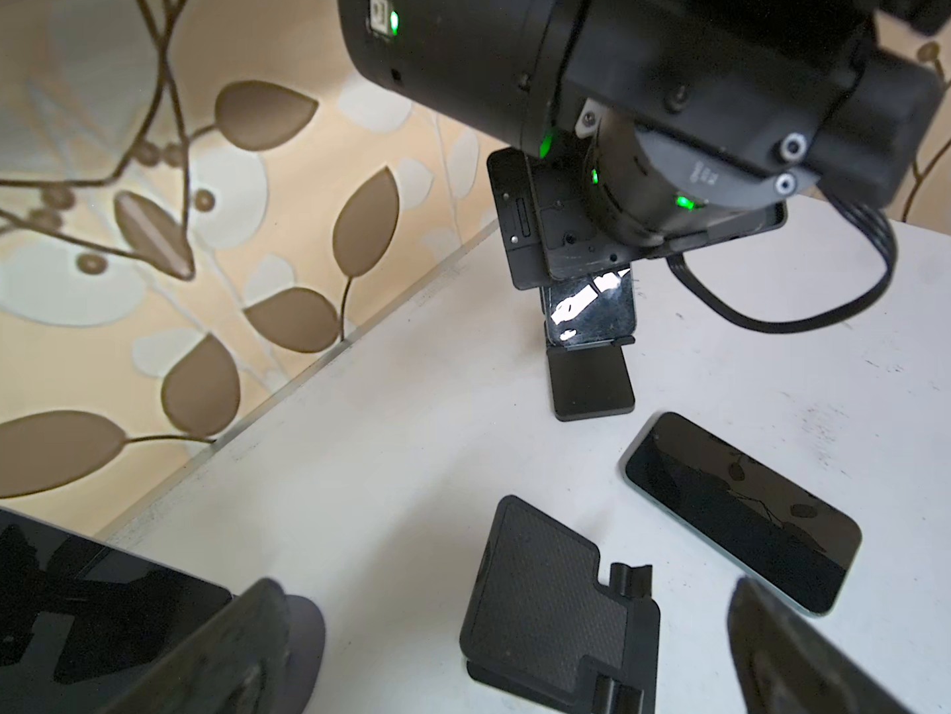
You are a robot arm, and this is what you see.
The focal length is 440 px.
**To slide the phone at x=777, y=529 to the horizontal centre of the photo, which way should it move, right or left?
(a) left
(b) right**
a

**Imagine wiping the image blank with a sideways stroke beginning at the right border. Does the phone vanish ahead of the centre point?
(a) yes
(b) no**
a

